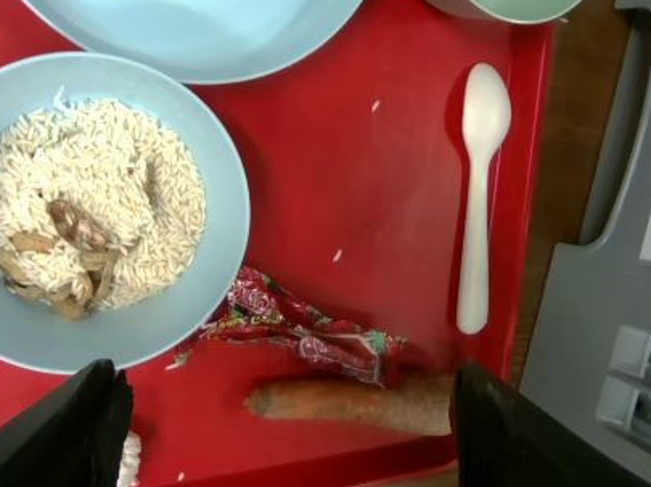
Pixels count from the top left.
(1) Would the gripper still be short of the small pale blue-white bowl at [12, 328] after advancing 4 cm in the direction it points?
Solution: Yes.
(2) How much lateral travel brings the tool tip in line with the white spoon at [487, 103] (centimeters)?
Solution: 11.2 cm to the right.
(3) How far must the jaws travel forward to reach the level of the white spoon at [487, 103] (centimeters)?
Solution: About 21.7 cm.
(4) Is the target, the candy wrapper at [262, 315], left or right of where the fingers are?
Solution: Left.
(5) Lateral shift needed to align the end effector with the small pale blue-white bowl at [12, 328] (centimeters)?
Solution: 10.7 cm to the left.
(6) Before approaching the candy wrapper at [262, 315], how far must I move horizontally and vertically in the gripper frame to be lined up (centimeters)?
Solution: 1.3 cm to the left; 9.6 cm down.
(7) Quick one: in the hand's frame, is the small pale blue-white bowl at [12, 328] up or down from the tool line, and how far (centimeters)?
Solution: 5.9 cm down.
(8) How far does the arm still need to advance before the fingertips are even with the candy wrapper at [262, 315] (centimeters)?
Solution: About 14.2 cm.
